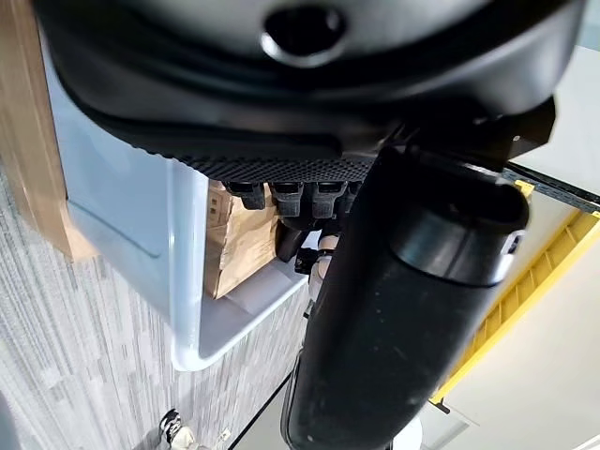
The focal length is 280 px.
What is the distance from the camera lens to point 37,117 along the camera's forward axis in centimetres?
41.9

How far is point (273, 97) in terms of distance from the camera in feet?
0.18

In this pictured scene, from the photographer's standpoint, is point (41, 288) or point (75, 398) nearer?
point (41, 288)

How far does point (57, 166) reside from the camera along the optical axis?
459mm

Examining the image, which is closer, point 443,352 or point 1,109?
point 443,352

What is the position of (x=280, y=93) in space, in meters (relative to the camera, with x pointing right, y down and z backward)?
(-0.006, -0.028, -0.055)

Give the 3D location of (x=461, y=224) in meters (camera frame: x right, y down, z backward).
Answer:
(0.029, -0.003, -0.055)

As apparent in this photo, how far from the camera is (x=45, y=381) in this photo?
2.374ft

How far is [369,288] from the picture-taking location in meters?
0.07

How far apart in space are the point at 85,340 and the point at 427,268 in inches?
39.15

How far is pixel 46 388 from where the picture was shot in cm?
73.9

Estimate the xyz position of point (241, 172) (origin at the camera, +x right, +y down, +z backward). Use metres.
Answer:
(-0.023, -0.021, -0.093)

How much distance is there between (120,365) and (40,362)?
11.06 inches

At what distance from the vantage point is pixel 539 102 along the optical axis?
5.7cm

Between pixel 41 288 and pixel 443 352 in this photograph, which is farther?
pixel 41 288

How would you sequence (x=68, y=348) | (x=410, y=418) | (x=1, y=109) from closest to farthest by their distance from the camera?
(x=410, y=418)
(x=1, y=109)
(x=68, y=348)

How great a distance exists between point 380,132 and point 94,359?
1.08 m

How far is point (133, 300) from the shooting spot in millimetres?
847

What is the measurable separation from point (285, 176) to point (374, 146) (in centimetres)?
3.6

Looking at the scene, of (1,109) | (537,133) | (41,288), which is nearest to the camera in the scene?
(537,133)

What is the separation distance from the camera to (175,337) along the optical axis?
33.6 cm

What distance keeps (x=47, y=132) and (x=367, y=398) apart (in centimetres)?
58.1
